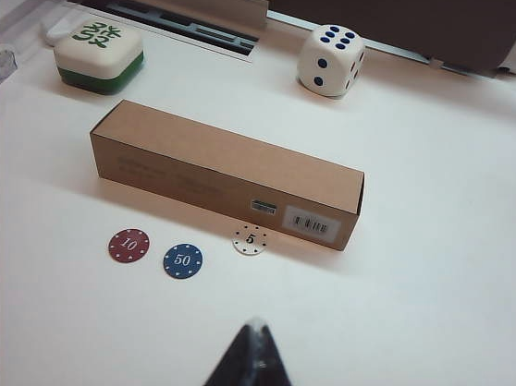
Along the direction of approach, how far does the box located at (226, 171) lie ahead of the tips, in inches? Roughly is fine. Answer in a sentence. Along the gripper's pointing direction, the box located at (226, 171) lies ahead of the fingertips by 12 in.
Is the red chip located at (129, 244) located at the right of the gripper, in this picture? No.
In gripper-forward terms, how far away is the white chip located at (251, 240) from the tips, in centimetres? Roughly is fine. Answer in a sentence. Along the gripper's pointing direction, the white chip located at (251, 240) lies ahead of the fingertips by 28 cm.
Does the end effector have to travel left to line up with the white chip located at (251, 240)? Yes.
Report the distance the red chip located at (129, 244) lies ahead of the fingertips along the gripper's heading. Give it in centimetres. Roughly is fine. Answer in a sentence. The along-axis distance from the fingertips to the red chip located at (129, 244) works out to 26 cm.
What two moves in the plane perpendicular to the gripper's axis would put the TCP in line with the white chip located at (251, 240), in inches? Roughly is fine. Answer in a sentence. To center the white chip located at (251, 240) on the tool axis, the gripper moves 2 in to the left and 9 in down.
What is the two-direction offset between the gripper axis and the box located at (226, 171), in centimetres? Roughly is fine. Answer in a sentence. In the tool frame, pointing the fingers straight at the box located at (226, 171) calls for a shift of 7 cm to the left and 15 cm down.
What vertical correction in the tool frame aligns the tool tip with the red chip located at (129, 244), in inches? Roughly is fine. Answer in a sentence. In gripper coordinates, the vertical correction needed to align with the red chip located at (129, 244) is 8 in down.
